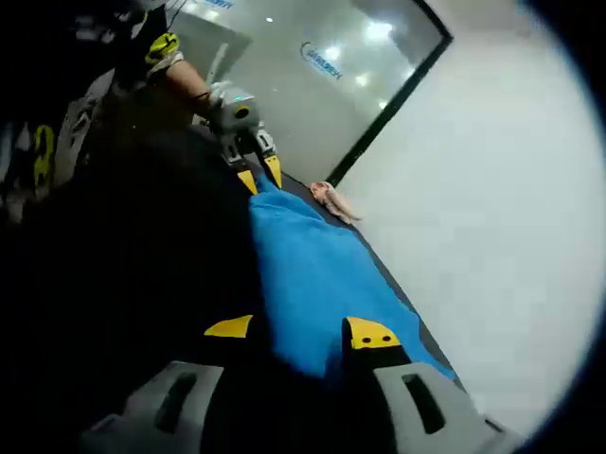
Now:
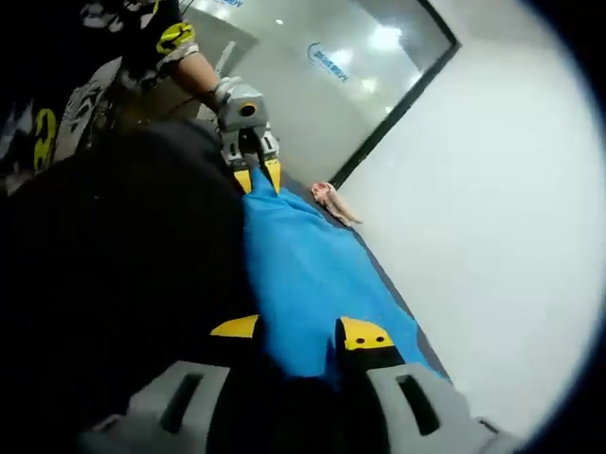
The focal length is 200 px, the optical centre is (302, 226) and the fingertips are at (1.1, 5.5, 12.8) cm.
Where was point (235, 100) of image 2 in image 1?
[229, 104]
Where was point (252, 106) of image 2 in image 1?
[245, 108]
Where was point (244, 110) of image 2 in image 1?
[239, 113]
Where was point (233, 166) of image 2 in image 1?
[235, 168]
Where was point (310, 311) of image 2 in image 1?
[315, 311]
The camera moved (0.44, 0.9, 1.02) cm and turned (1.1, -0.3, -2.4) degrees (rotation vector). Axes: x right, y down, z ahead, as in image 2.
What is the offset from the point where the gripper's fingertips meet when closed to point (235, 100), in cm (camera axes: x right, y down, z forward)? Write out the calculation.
Match in image 1: (229, 104)
Lens distortion: too large to triangulate
Depth: about 22.3 cm
Right of the camera: about -9.2 cm
Down from the camera: about -17.4 cm
Offset = (right, down, depth) - fingertips = (-9.2, -17.4, 22.3) - (1.1, 5.5, 12.8) = (-10.3, -22.9, 9.5) cm
Between the fingers? no
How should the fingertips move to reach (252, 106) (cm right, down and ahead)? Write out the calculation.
Match in image 1: (245, 108)
Lens distortion: too large to triangulate
Depth: about 24.1 cm
Right of the camera: about -7.1 cm
Down from the camera: about -17.2 cm
Offset = (right, down, depth) - fingertips = (-7.1, -17.2, 24.1) - (1.1, 5.5, 12.8) = (-8.2, -22.7, 11.3) cm
Between the fingers? no
